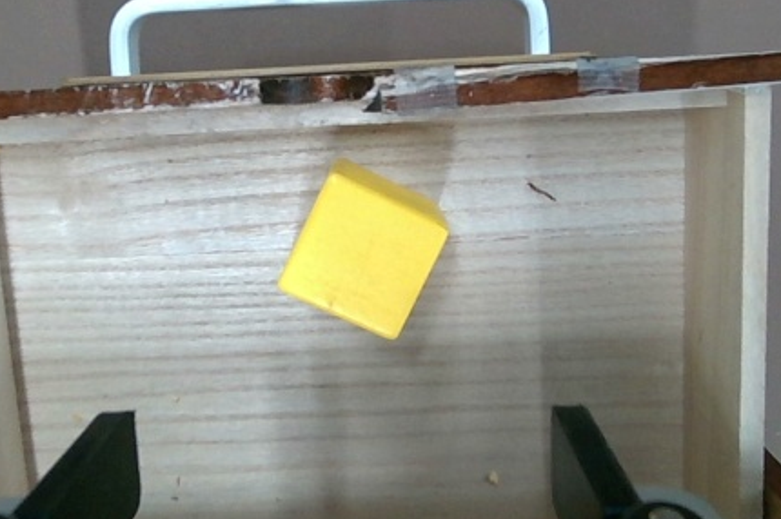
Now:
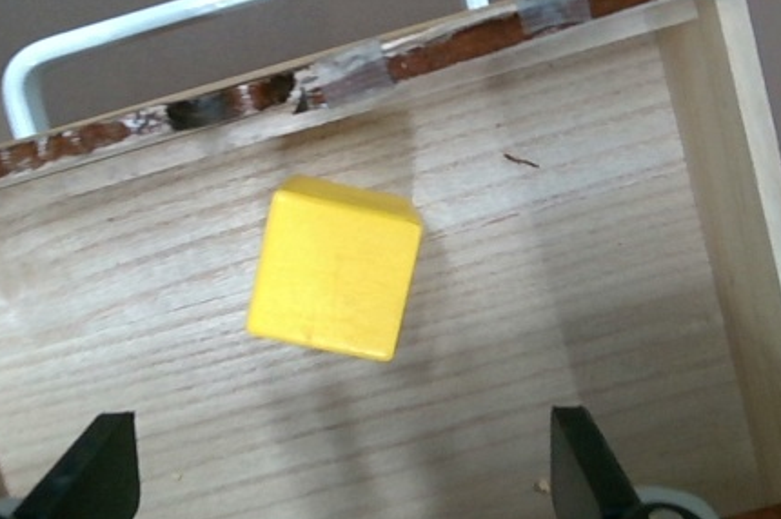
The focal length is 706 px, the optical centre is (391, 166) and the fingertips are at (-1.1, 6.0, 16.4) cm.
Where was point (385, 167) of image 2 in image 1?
[422, 170]
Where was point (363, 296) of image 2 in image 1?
[385, 280]
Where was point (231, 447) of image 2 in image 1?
[229, 383]
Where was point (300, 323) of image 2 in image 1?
[325, 291]
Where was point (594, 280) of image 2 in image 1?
[580, 309]
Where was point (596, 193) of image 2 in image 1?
[600, 234]
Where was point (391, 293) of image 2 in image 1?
[409, 282]
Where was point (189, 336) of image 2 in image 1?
[215, 279]
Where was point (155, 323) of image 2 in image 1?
[187, 261]
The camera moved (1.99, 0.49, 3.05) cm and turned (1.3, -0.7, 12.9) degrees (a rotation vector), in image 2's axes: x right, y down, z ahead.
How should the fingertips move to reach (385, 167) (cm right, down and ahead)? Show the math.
In image 1: (422, 170)
Lens distortion: small
Corrected for the turn = (422, 170) rotated by (-1.3, 0.7, -12.9) degrees = (432, 178)
Disparity in x = 432 - 385 = 47 px
Pixels from centre = 432 - 391 = 41 px
Depth = (focal length * move right - pixels from centre * move ahead) / disparity = (706 * 1.99 - 41 * 3.05) / 47 = (1404.94 - 125.05) / 47 = 1279.89 / 47 = 27.2 cm
Right of the camera = (x - centre x) * depth / focal length = (385 - 391) * 27.2 / 706 = -0.2 cm
Down from the camera = (y - centre y) * depth / focal length = (167 - 166) * 27.2 / 706 = 0.0 cm
From the fingertips = (right, down, depth) - fingertips = (-0.2, 0.0, 27.2) - (-1.1, 6.0, 16.4) = (0.9, -6.0, 10.8) cm
Between the fingers? no
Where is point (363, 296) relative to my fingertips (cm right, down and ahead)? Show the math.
In image 1: (385, 280)
Lens distortion: small
Corrected for the turn = (385, 280) rotated by (-1.3, 0.7, -12.9) degrees = (421, 294)
Disparity in x = 421 - 363 = 58 px
Pixels from centre = 421 - 391 = 30 px
Depth = (focal length * move right - pixels from centre * move ahead) / disparity = (706 * 1.99 - 30 * 3.05) / 58 = (1404.94 - 91.5) / 58 = 1313.44 / 58 = 22.6 cm
Right of the camera = (x - centre x) * depth / focal length = (363 - 391) * 22.6 / 706 = -0.9 cm
Down from the camera = (y - centre y) * depth / focal length = (296 - 166) * 22.6 / 706 = 4.2 cm
From the fingertips = (right, down, depth) - fingertips = (-0.9, 4.2, 22.6) - (-1.1, 6.0, 16.4) = (0.2, -1.8, 6.2) cm
Between the fingers? no
